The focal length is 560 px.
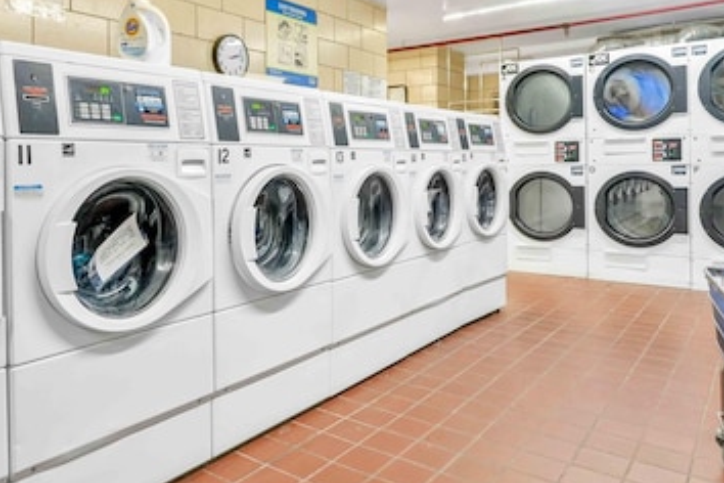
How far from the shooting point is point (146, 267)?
1874mm

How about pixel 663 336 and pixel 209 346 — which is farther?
pixel 663 336

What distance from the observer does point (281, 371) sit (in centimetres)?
239

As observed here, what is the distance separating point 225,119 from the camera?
6.43ft

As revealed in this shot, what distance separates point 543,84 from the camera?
558 cm

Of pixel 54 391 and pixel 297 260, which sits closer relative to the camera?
pixel 54 391

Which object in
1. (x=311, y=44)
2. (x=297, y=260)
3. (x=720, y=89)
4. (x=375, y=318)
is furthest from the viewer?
(x=720, y=89)

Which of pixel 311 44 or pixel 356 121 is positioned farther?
pixel 311 44

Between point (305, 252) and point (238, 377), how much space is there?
0.60 meters

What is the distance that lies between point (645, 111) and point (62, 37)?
483 cm

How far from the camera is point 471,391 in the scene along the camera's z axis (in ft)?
9.46

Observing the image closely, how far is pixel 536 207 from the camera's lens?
5.85 m

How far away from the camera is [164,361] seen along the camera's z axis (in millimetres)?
1847

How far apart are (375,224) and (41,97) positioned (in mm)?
1961

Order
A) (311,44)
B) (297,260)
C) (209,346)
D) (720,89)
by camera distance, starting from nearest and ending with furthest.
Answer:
(209,346) → (297,260) → (311,44) → (720,89)

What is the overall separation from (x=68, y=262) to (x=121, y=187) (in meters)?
0.32

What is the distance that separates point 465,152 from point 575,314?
5.02 ft

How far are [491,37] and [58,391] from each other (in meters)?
6.30

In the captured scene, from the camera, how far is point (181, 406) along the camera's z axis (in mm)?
1941

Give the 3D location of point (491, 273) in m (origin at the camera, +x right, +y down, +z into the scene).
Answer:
(0.87, 0.19, 4.15)

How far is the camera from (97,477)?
170 cm

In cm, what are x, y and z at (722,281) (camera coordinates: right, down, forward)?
(112, 11, 199)

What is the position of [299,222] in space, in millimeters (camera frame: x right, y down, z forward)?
(-294, -96, 2486)
